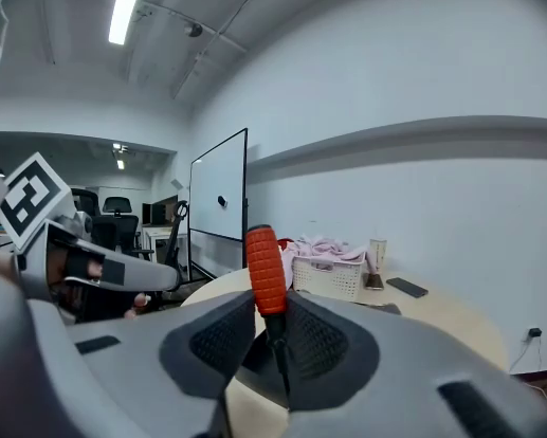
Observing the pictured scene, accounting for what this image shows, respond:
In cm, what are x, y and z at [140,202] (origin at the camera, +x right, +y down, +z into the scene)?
(-405.7, -47.3, 398.2)

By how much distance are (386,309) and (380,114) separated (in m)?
0.865

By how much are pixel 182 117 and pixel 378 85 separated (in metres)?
3.131

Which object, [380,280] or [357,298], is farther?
[380,280]

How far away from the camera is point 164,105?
2.135 m

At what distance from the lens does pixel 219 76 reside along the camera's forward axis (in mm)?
1857

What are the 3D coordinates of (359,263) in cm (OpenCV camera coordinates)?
(25.3, 13.4, 43.2)

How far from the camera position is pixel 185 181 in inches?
100.31

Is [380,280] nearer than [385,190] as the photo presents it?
Yes

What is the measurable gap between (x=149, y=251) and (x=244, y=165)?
1348 millimetres

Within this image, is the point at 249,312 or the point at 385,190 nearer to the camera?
the point at 249,312

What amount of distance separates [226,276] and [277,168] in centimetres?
94.7

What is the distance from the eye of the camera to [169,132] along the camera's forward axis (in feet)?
7.445

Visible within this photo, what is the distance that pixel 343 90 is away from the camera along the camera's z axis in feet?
2.469

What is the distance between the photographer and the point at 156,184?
3999mm

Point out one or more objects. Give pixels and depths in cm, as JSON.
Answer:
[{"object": "screwdriver", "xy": [266, 280], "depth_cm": 10.7}]

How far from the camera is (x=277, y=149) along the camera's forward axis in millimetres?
1113

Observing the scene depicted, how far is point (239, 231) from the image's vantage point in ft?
3.922
